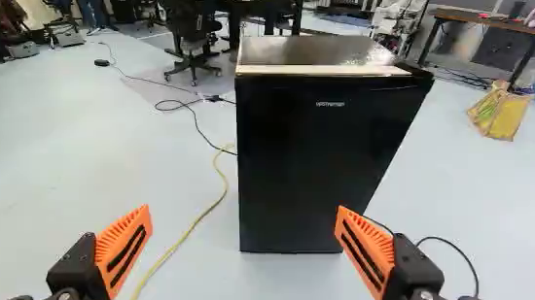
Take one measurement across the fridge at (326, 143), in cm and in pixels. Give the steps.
True span ≈ 45.1 cm
Opposite edges: (236, 143), (401, 143)
Span in pixels = 401 - 236 = 165 px
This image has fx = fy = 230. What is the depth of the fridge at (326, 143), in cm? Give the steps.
Depth = focal length · true span / span in pixels = 230 · 45.1 / 165 = 62.9 cm
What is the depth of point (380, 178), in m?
0.72
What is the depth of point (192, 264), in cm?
99.3
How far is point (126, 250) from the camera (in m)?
0.14
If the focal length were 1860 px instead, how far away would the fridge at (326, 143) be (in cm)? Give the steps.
Depth = focal length · true span / span in pixels = 1860 · 45.1 / 165 = 508.4 cm
